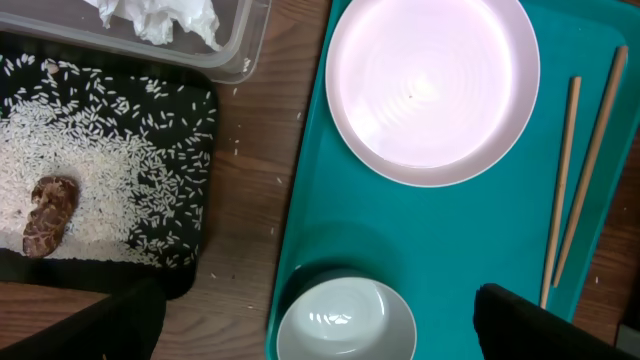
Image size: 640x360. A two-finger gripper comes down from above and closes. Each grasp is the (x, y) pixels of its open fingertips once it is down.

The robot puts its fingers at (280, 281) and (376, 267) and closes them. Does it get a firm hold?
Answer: No

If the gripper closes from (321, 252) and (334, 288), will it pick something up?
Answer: Yes

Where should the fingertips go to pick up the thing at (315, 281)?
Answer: [[318, 256], [328, 287]]

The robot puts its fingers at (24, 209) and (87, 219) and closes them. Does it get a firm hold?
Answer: Yes

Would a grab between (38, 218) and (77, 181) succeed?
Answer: No

